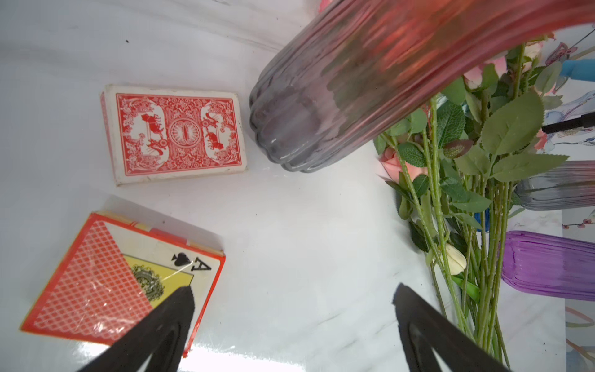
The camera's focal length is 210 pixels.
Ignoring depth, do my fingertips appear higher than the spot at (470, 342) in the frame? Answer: yes
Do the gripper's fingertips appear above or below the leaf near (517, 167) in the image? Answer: below
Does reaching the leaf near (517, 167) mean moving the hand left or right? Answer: right
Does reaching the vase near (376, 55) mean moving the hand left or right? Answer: right
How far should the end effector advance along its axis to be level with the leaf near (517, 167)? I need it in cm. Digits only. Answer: 16.0
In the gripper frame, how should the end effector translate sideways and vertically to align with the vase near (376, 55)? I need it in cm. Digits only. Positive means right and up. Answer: 4.2, 9.4
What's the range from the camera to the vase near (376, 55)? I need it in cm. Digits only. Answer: 10.6
